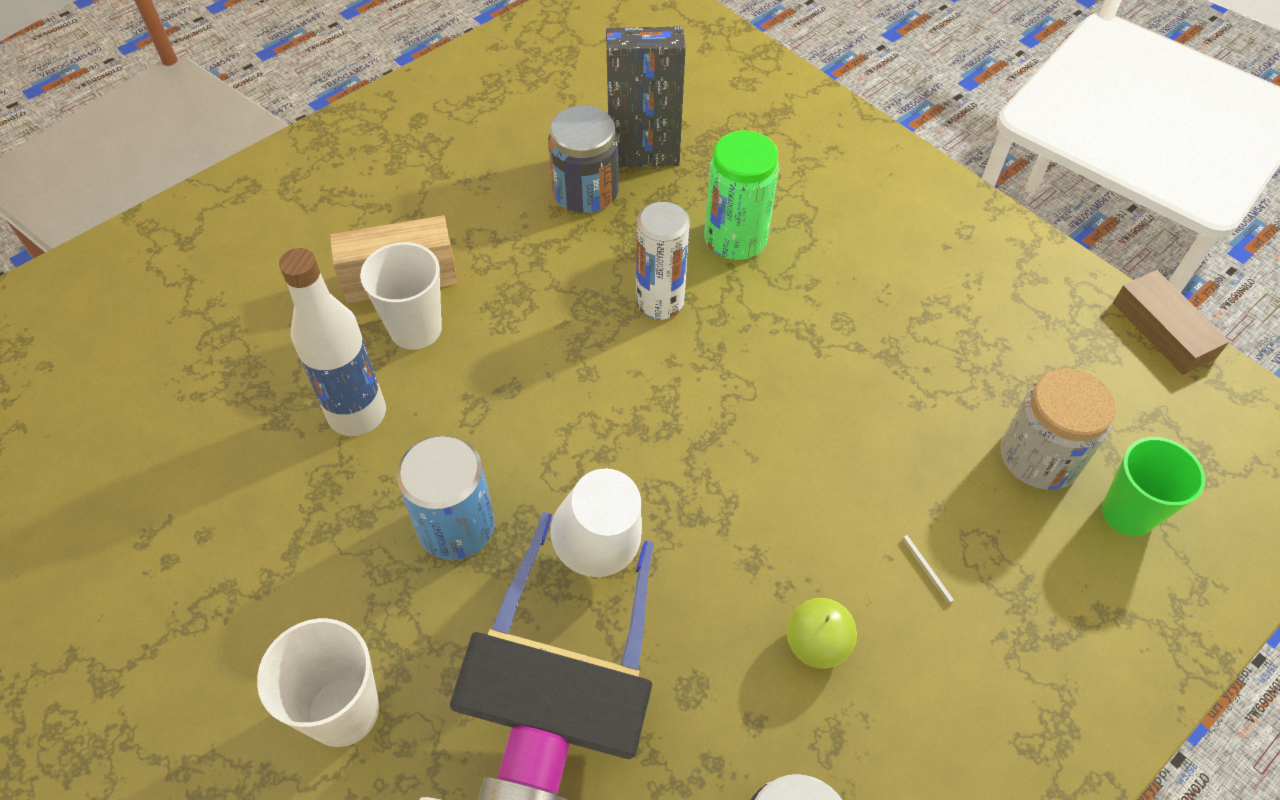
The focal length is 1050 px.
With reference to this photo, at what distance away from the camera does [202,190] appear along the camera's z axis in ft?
4.11

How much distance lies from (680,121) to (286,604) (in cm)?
68.0

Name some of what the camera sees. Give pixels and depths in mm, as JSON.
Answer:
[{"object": "jar", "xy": [583, 159], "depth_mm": 1164}]

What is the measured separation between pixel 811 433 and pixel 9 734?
77.2 centimetres

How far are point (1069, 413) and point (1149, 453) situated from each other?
0.315ft

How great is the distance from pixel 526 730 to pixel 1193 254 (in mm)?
1509

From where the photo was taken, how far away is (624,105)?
119.8cm

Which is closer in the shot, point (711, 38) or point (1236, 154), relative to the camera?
point (711, 38)

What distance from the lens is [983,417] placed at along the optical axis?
3.546ft

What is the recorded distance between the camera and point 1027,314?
115.6 cm

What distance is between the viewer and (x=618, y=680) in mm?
846

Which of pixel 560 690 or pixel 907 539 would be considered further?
pixel 907 539

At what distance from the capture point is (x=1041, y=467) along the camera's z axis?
100.1 centimetres

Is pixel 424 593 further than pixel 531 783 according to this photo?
Yes

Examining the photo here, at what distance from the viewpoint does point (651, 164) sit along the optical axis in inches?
50.20

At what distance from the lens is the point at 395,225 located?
1134 mm

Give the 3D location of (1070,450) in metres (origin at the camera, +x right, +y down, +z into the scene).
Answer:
(0.395, 0.046, 0.967)

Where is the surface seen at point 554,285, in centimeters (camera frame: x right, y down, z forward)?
(-9.5, -12.8, 117.4)
